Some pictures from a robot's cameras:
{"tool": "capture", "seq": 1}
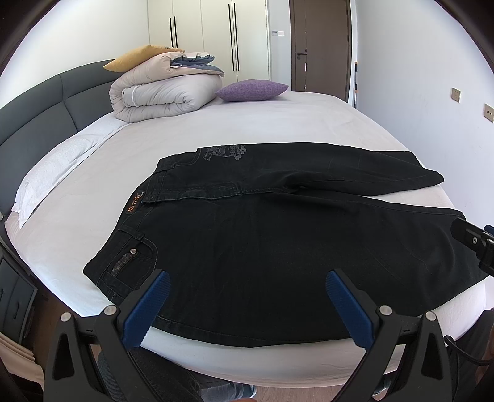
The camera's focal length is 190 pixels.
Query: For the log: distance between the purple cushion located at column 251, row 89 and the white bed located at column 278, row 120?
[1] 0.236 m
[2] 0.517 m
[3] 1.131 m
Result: 2
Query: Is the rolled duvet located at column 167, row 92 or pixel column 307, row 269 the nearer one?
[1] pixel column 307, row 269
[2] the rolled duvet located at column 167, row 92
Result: 1
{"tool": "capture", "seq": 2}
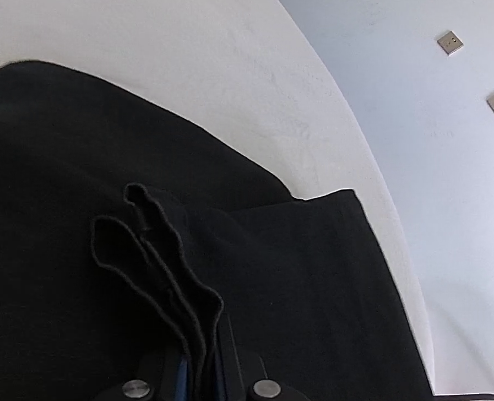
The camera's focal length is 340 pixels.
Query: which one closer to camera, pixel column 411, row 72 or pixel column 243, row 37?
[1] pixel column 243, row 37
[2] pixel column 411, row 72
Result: 1
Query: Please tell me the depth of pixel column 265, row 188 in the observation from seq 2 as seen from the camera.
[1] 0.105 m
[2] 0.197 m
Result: 2
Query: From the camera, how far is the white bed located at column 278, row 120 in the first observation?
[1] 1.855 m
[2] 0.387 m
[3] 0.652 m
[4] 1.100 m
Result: 3
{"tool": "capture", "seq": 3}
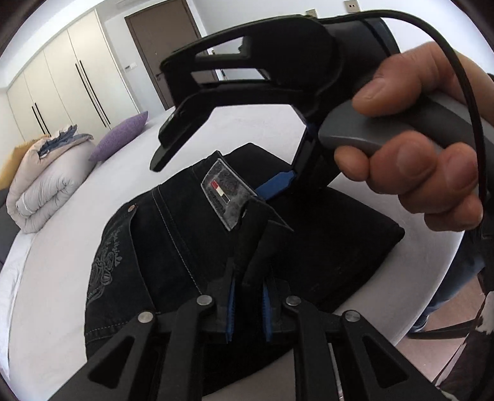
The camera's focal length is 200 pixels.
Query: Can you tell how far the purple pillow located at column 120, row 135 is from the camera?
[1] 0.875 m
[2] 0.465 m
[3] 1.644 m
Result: 1
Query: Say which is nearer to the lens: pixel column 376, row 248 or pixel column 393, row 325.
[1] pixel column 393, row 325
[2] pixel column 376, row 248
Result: 1
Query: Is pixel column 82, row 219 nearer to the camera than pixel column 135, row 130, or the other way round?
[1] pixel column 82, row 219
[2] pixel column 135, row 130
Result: 1
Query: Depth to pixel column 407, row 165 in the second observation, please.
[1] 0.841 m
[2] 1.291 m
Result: 2
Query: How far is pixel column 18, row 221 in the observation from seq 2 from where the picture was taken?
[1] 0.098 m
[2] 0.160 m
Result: 1
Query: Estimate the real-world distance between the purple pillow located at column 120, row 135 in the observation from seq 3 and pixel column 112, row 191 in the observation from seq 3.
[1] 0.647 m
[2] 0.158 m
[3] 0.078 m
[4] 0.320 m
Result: 1
